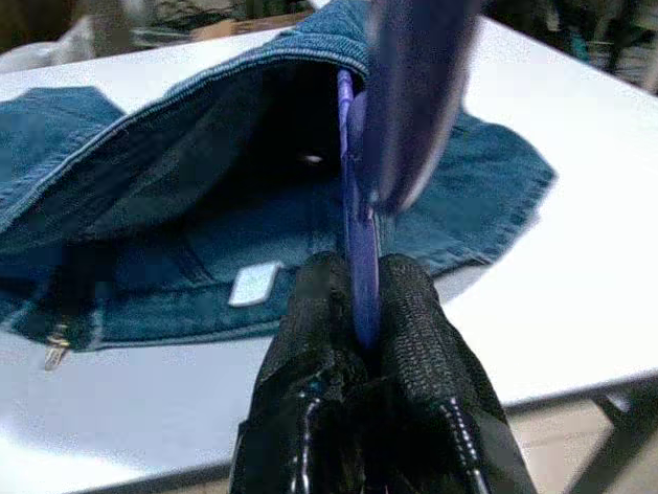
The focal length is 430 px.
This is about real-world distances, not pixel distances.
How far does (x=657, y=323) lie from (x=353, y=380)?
205 mm

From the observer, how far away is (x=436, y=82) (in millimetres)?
60

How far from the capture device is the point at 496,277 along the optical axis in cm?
22.9

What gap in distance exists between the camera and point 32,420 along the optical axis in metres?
0.185

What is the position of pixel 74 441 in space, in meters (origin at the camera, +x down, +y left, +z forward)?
(0.081, 0.106, 0.175)

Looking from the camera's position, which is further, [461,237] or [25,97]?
[25,97]

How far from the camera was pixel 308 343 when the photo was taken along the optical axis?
0.204 feet

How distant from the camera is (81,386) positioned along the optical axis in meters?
0.197

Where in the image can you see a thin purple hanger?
(354, 196)

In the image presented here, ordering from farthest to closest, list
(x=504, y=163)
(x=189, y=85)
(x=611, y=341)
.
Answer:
(x=504, y=163) > (x=611, y=341) > (x=189, y=85)

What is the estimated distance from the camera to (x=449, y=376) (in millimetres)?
57

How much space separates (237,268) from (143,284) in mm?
54

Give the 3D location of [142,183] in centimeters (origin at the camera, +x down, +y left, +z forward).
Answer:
(-2.9, 8.4, 19.0)

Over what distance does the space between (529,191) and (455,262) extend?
0.265ft

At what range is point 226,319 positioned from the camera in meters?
0.211

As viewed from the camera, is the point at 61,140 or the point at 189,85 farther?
the point at 61,140

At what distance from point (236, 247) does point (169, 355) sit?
0.068 meters

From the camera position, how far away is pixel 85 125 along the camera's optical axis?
0.331 meters
